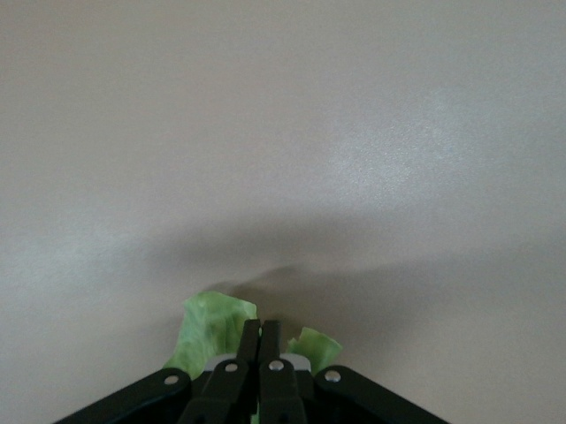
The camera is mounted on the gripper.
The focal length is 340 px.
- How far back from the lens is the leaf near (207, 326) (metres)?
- 0.164 m
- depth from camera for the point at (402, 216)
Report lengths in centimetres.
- 21.3 cm
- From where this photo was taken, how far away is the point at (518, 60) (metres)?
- 0.201 m
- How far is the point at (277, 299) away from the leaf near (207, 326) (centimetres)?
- 6.9 cm
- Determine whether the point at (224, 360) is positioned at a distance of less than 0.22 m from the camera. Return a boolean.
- True
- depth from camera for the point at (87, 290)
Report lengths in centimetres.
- 24.1 cm
